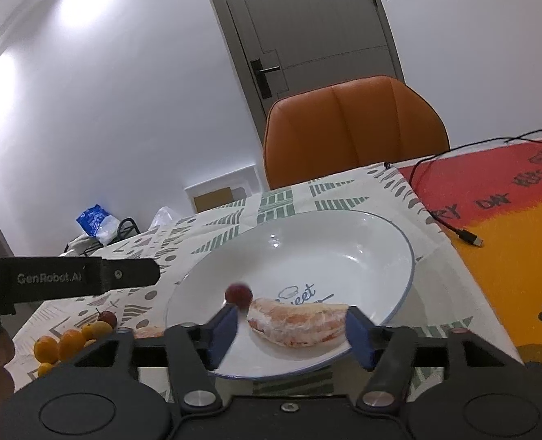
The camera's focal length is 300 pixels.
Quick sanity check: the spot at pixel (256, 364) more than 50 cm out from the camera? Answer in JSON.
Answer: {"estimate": false}
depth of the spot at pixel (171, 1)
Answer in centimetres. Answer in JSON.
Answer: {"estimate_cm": 140.6}
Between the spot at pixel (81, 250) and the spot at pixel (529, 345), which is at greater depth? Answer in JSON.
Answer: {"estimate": "spot at pixel (81, 250)"}
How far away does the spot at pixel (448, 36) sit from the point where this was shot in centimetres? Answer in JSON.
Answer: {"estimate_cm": 87.7}
